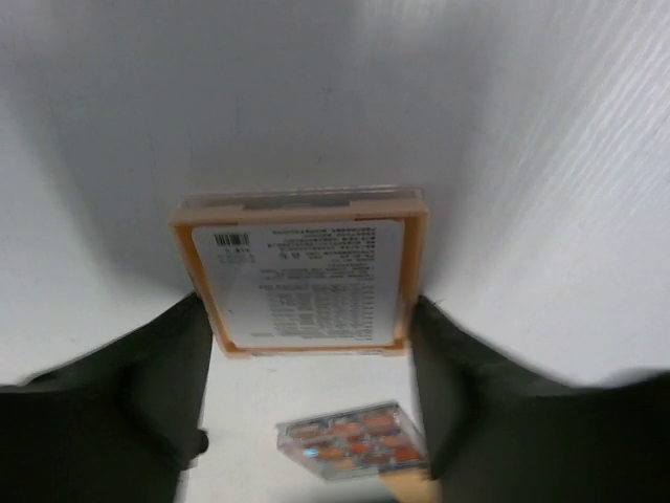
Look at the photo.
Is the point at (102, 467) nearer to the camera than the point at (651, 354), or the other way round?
the point at (102, 467)
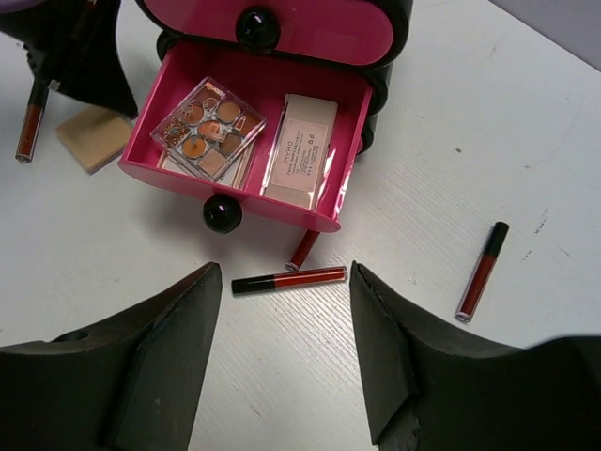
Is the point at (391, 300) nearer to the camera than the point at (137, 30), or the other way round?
the point at (391, 300)
